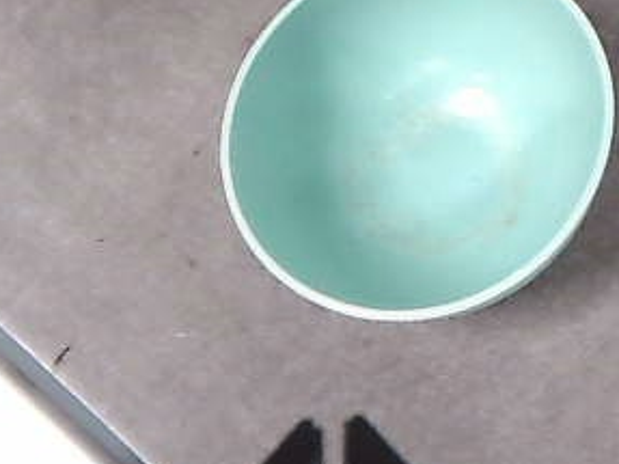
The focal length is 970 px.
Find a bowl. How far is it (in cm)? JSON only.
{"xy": [419, 132], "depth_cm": 34.5}
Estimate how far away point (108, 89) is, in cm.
39.8
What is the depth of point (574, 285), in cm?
31.5
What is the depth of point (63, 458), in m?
0.35
